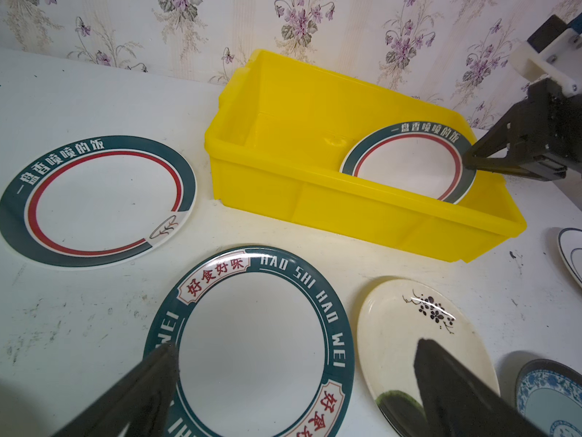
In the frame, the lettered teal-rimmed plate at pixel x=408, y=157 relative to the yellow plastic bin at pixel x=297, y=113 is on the right.
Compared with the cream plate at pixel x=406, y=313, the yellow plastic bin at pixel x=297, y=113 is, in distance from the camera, farther.
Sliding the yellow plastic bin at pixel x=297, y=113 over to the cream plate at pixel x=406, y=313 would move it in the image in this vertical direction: down.
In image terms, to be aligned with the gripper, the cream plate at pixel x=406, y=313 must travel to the left.
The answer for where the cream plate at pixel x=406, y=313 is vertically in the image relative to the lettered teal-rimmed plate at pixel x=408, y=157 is down.
